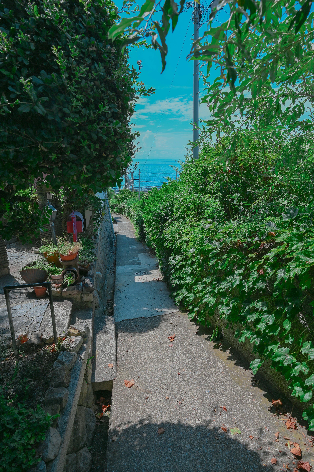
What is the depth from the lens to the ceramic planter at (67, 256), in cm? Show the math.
Edge pixels: (59, 254), (77, 253)
Actual size parallel to the image plane ~ 35.7 cm
Size in pixels = sqrt((77 - 59)**2 + (254 - 253)**2) = 18 px
Focal length ~ 250 px
Distance from the camera = focal length * actual size / size in pixels = 250 * 35.7 / 18 = 495.8 cm
